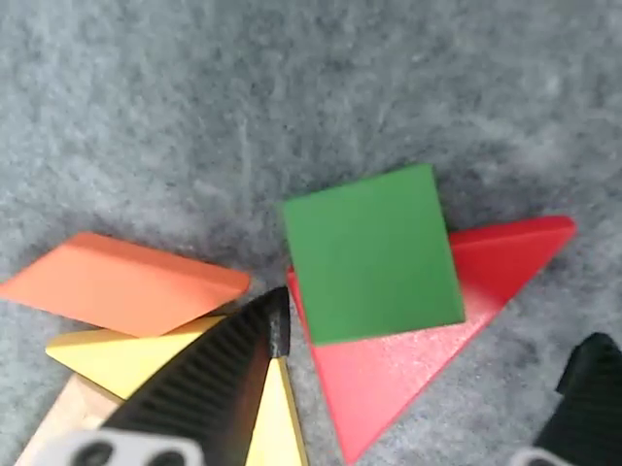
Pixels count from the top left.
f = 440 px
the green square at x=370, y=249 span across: 0.033 metres.
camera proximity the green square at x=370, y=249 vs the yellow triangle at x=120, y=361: The green square.
